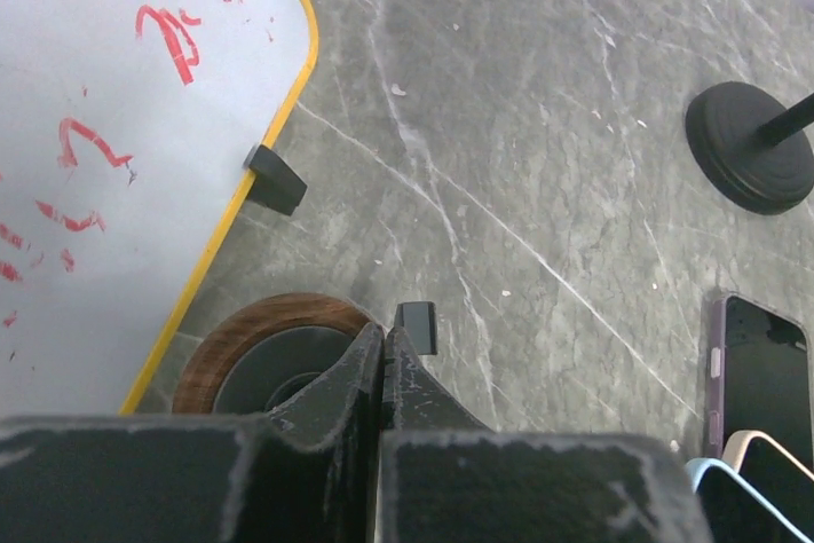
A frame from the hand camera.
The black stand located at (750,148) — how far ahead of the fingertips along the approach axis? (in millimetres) In the pointing direction, the distance still to close between the jaws and the black stand located at (750,148) is 227 millimetres.
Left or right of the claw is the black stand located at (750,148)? Relative to my fingers, the black stand located at (750,148) is on my right.
